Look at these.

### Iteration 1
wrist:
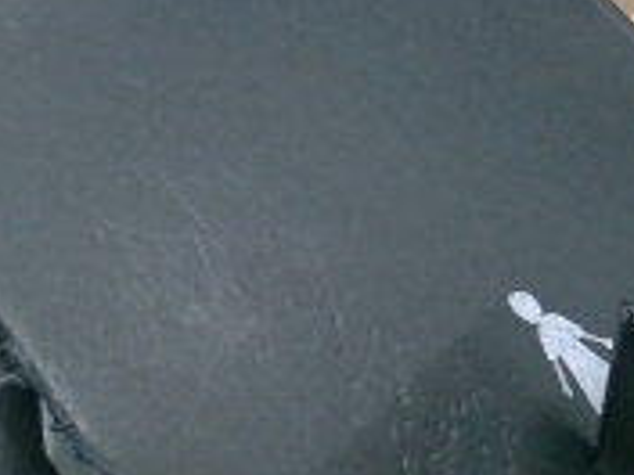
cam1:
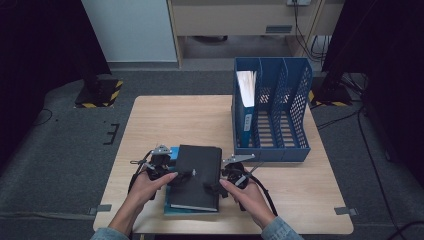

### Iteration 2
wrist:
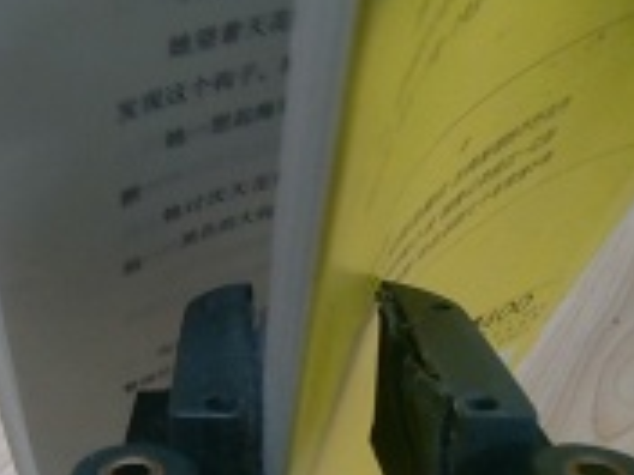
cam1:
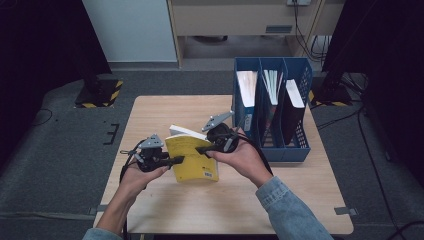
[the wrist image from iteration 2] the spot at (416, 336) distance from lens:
3.6 in
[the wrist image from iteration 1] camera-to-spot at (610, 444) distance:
3.6 in
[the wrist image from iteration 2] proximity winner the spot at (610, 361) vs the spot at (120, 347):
the spot at (120, 347)
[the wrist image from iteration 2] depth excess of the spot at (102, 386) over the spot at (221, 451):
1.9 in
